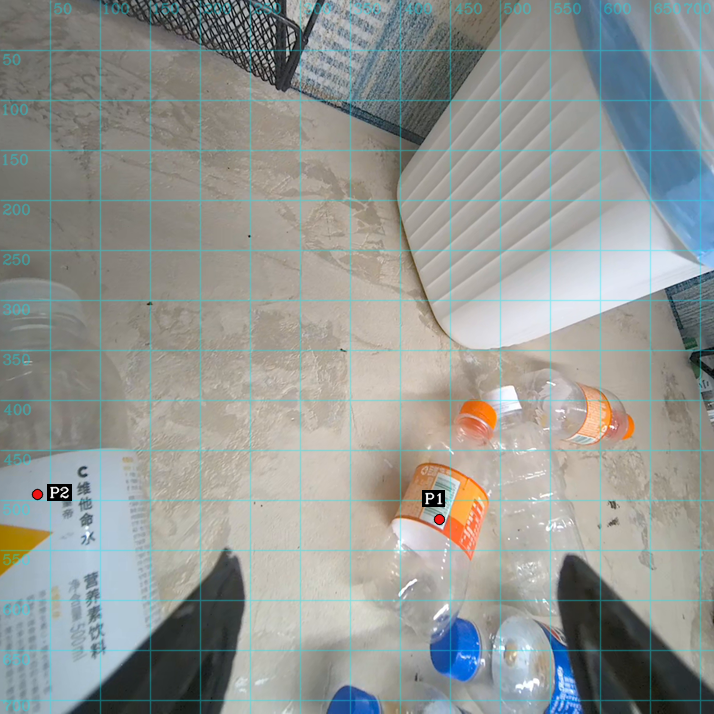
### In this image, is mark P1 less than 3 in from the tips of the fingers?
No

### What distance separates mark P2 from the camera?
5.9 in

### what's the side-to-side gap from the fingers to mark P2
Left: 5.3 in

